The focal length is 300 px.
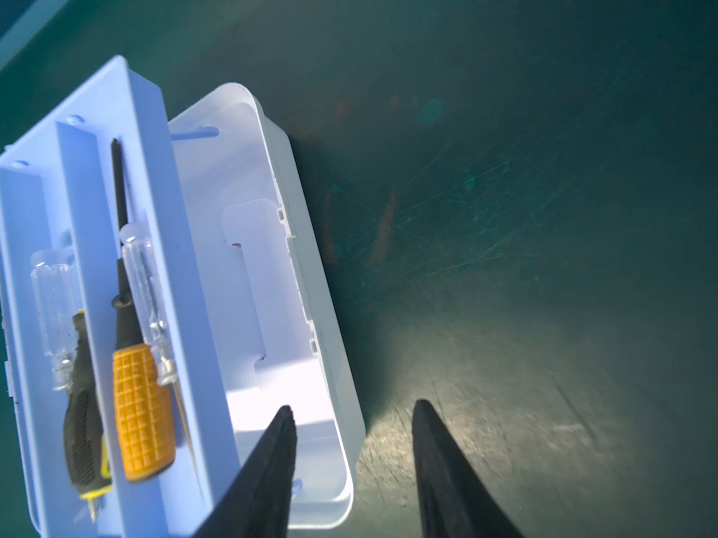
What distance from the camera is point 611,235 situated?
177 millimetres

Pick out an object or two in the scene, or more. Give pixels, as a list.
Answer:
- white lid [316, 326]

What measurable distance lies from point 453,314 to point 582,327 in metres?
0.07

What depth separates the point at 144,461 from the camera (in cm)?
12.5

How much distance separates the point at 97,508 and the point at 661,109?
370mm

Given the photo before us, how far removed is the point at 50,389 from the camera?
16.6 centimetres

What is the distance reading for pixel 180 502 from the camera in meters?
0.15

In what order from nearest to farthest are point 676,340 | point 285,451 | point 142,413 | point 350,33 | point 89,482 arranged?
point 285,451 < point 142,413 < point 89,482 < point 676,340 < point 350,33

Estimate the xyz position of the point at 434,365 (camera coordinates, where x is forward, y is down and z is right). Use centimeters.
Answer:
(21.2, 6.1, 5.1)

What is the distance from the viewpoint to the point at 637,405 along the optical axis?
0.18 m

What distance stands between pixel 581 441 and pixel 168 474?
22.7 cm

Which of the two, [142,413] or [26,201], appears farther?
[26,201]

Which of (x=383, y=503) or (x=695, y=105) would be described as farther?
(x=383, y=503)

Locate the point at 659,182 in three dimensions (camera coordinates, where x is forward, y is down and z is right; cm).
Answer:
(16.9, -4.4, 16.3)

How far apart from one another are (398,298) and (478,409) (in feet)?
0.27

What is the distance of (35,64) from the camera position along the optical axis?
0.36 m

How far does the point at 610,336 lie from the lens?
0.18 m

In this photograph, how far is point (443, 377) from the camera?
210 mm
